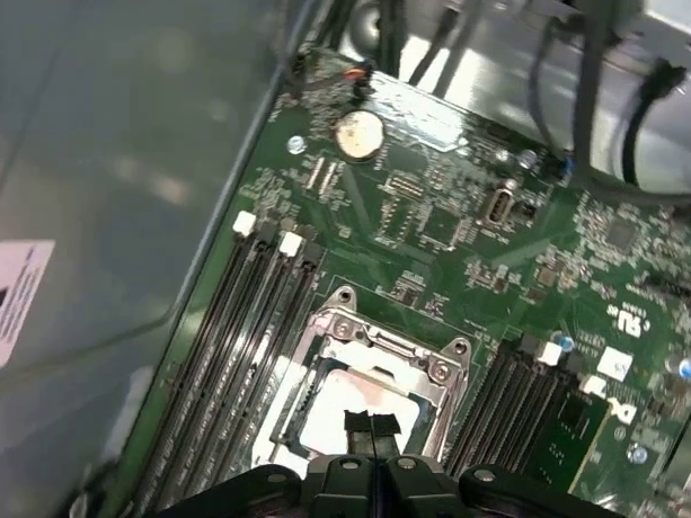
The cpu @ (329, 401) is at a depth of 19.5 cm.
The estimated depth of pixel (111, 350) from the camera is 15.2 cm.
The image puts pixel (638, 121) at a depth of 20.3 cm.
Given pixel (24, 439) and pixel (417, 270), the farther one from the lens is pixel (417, 270).
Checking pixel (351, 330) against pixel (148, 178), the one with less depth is pixel (148, 178).
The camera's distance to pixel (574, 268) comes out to 20.0 cm.
